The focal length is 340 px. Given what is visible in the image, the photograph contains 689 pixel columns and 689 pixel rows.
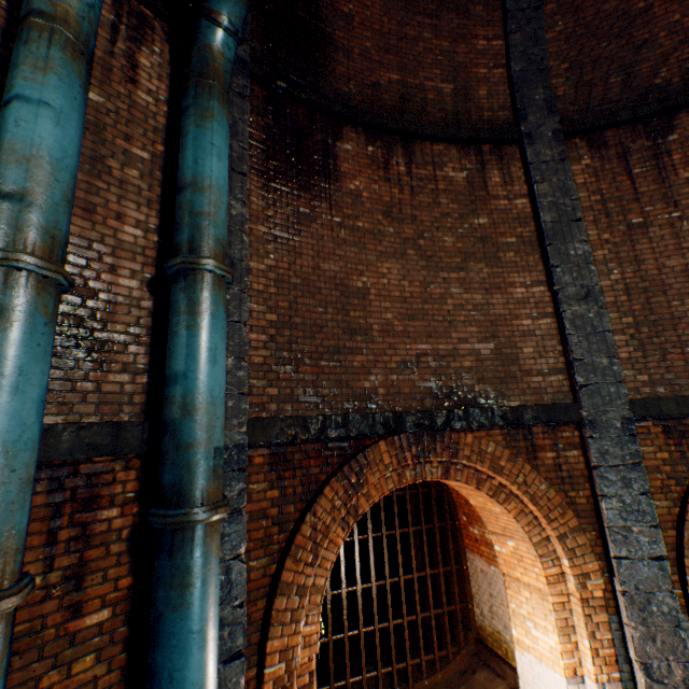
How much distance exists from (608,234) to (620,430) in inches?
126

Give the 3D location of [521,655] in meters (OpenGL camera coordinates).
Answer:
(2.60, -4.57, -5.07)

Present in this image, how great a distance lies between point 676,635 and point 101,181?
839cm

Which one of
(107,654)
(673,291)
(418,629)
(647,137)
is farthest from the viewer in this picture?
(418,629)

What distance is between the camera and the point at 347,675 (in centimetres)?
615

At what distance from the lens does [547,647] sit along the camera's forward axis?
184 inches

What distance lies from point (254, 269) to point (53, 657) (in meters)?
3.74

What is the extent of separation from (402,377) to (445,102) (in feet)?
17.3

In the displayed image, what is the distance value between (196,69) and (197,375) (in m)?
3.31

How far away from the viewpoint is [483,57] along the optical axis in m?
6.55

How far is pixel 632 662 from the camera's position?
4387 mm

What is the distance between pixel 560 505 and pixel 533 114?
654cm

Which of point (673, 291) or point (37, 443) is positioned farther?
point (673, 291)

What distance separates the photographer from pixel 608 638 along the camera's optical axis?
443 cm

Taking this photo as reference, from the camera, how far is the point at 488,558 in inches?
263

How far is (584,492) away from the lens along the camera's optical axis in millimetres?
4941

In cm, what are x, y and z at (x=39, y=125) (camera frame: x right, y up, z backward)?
(-219, 157, -247)

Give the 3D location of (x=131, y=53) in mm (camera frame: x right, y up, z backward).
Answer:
(-2331, 3193, -3777)

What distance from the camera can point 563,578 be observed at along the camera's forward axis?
4680 mm

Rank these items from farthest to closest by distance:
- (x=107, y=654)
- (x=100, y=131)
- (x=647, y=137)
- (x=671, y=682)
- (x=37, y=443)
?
1. (x=647, y=137)
2. (x=671, y=682)
3. (x=100, y=131)
4. (x=107, y=654)
5. (x=37, y=443)

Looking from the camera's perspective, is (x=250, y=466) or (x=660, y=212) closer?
(x=250, y=466)

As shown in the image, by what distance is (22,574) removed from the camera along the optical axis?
6.90 ft

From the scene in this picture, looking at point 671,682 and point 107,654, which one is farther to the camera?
point 671,682
